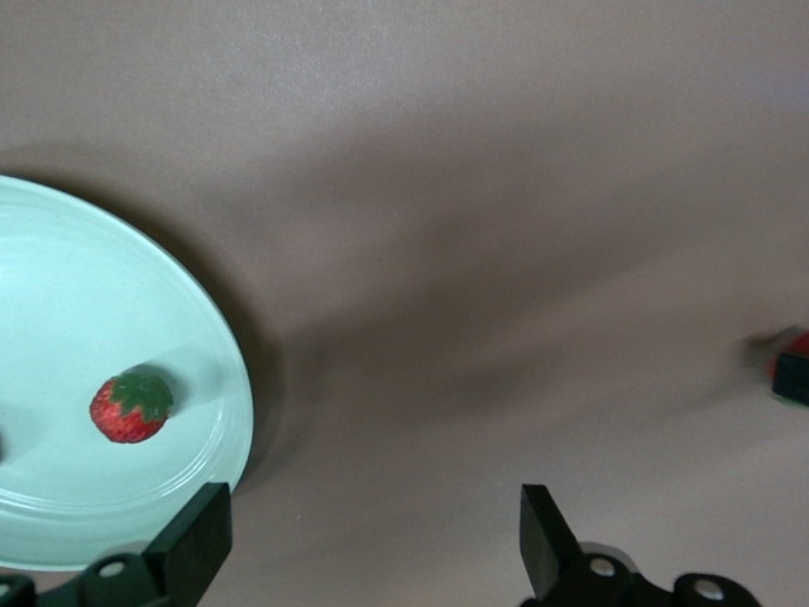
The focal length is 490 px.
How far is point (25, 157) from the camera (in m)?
0.201
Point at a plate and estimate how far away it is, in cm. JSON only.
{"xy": [77, 318], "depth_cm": 22.4}
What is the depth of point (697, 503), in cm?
29.8
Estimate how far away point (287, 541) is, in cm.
28.7
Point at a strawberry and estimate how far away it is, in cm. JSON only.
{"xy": [129, 406], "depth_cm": 21.6}
